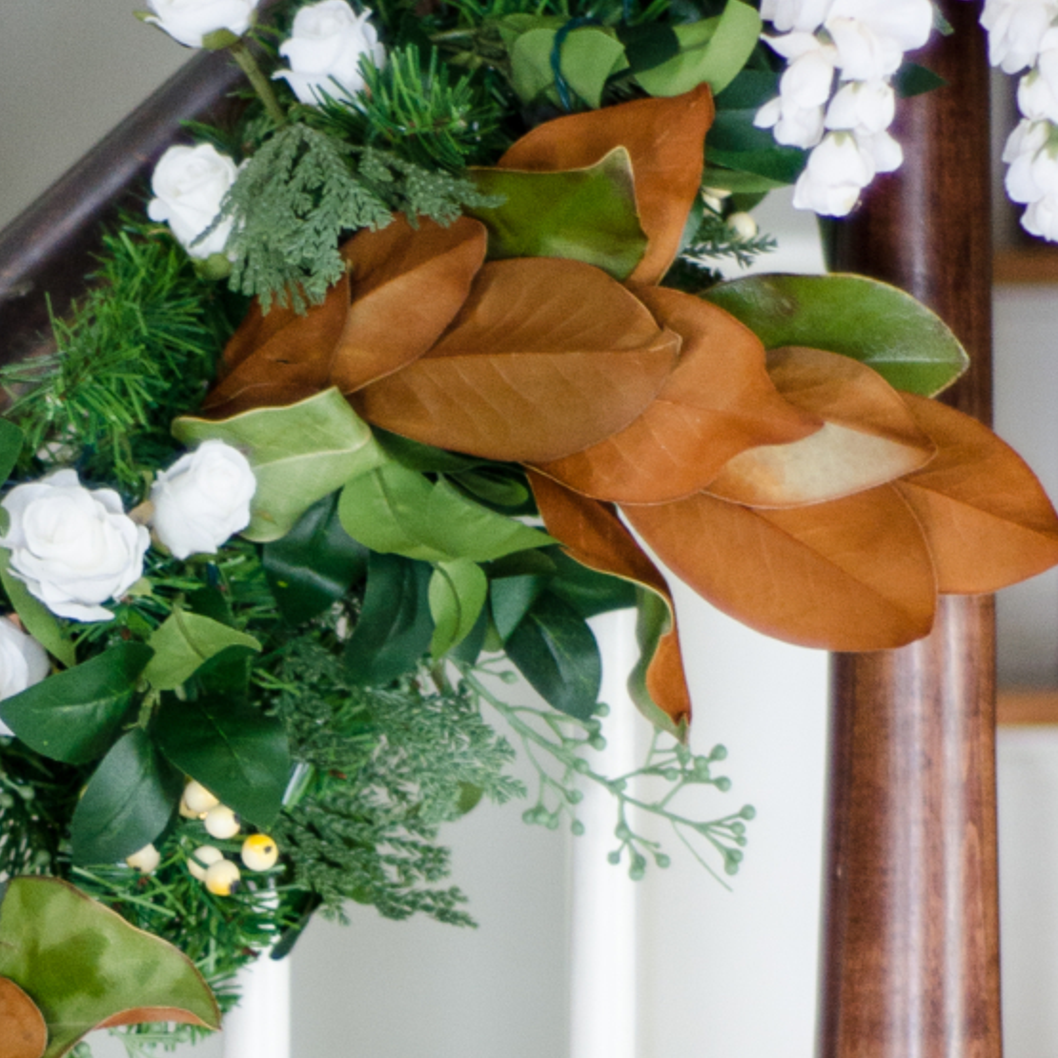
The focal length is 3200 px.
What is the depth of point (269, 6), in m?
0.941
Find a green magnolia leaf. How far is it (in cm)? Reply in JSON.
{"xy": [849, 323], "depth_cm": 92.3}
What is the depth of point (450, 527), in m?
0.913
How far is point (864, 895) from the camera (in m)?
0.973
